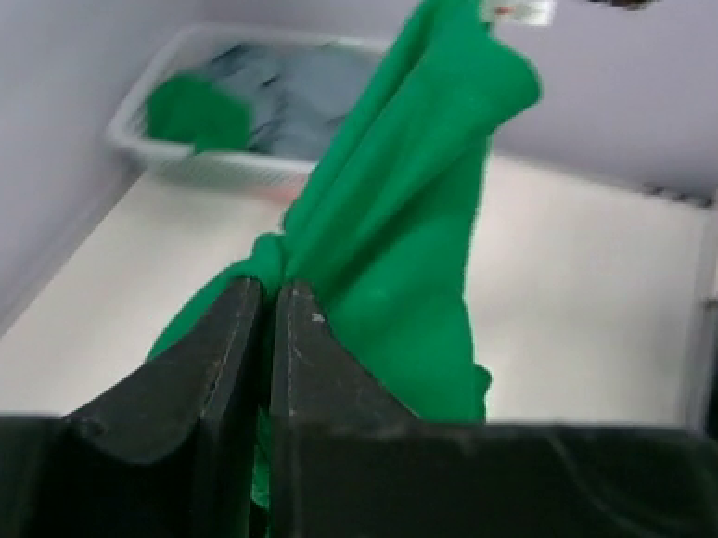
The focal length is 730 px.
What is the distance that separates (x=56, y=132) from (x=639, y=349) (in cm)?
70.4

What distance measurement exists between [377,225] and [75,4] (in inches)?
30.96

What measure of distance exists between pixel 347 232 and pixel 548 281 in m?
0.73

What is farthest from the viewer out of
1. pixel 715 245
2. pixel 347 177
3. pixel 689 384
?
pixel 715 245

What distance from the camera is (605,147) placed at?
95.2 centimetres

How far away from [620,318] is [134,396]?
0.79 meters

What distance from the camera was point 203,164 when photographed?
86.6 cm

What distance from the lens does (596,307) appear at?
2.714 ft

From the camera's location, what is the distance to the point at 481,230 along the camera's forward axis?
90.6cm

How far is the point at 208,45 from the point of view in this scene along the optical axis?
1.03 metres

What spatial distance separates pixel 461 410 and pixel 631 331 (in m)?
0.69

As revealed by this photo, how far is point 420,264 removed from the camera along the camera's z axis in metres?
0.17

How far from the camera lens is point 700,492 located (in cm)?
3.6

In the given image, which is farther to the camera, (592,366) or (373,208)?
(592,366)

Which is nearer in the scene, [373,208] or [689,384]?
[373,208]

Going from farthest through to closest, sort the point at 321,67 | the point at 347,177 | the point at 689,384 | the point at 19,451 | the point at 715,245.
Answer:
1. the point at 321,67
2. the point at 715,245
3. the point at 689,384
4. the point at 347,177
5. the point at 19,451

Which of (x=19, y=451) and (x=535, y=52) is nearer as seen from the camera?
(x=19, y=451)

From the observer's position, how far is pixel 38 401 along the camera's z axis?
0.78 m

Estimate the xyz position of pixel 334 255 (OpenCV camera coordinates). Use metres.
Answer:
(-0.006, -0.003, 0.159)

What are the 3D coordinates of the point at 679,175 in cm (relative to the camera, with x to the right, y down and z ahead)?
(40.1, -11.9, 93.9)

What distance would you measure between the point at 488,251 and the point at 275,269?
2.472ft

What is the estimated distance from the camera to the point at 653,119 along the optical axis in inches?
35.28

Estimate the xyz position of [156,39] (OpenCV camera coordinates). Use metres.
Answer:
(-0.281, -0.318, 0.966)
